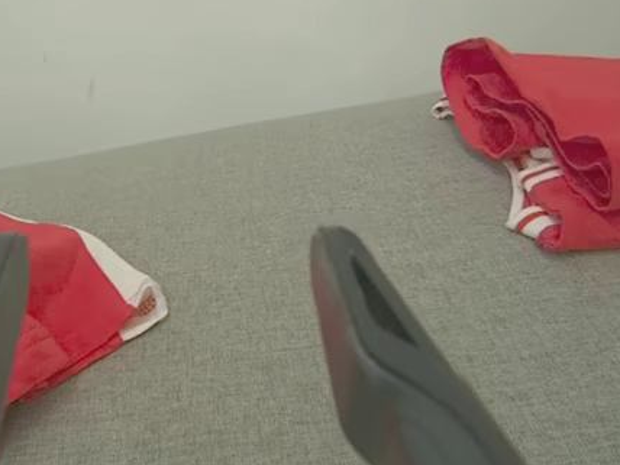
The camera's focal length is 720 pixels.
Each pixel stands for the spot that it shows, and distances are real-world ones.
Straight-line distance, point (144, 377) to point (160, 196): 14.6 centimeters.
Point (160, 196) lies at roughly 38.4 centimeters from the camera.
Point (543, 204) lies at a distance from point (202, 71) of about 38.3 centimeters.
